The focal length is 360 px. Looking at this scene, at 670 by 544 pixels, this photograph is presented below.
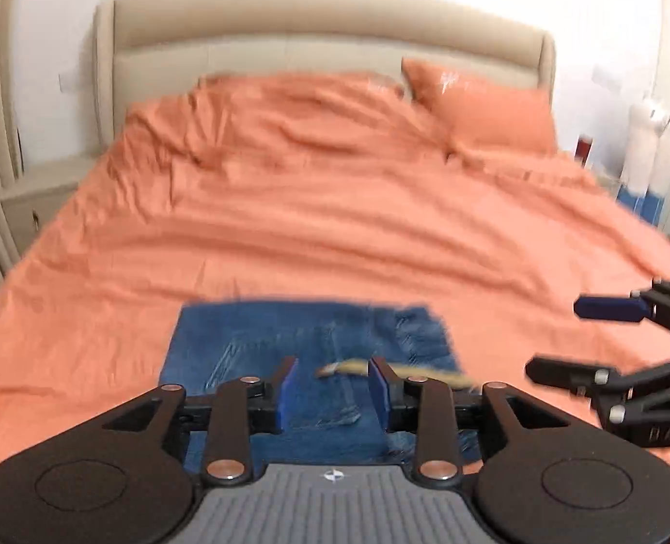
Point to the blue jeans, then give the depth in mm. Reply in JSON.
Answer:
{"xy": [292, 342], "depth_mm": 381}

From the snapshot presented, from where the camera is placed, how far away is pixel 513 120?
115.9cm

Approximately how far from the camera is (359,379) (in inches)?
13.31

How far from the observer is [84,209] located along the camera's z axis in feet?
2.112

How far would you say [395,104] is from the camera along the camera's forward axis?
1.006 meters

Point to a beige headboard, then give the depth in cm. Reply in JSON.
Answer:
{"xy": [321, 47], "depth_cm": 113.5}

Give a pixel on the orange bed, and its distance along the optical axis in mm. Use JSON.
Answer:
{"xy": [332, 226], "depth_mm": 645}

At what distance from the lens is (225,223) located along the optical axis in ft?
1.967

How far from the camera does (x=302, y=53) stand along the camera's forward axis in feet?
3.704

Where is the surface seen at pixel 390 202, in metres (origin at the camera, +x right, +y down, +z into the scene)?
(0.119, -0.148, 0.755)

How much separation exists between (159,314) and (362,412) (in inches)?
11.34

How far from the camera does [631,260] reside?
25.74 inches

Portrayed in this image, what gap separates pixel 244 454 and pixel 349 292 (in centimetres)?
44.6

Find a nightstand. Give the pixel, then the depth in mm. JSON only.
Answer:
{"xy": [45, 197], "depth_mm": 962}

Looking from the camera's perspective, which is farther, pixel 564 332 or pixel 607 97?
pixel 607 97

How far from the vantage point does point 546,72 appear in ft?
4.257

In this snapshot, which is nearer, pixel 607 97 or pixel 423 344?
pixel 423 344

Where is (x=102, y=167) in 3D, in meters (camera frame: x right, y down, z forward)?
(-0.721, -0.329, 0.920)

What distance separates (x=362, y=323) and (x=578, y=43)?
202.3 cm

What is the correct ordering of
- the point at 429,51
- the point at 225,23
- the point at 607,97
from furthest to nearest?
1. the point at 607,97
2. the point at 429,51
3. the point at 225,23

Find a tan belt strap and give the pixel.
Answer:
(399,369)

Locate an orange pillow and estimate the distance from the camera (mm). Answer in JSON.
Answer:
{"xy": [482, 110], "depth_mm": 1135}

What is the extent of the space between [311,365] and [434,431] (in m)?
0.295
